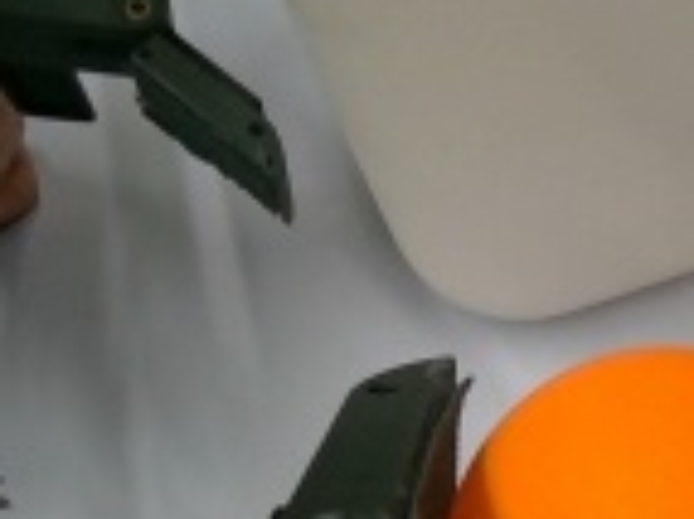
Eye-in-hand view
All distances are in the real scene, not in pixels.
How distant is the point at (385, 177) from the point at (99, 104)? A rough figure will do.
16 centimeters.
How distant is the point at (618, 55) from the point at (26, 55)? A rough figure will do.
13 centimeters.
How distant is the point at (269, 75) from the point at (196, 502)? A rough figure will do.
14 centimeters.
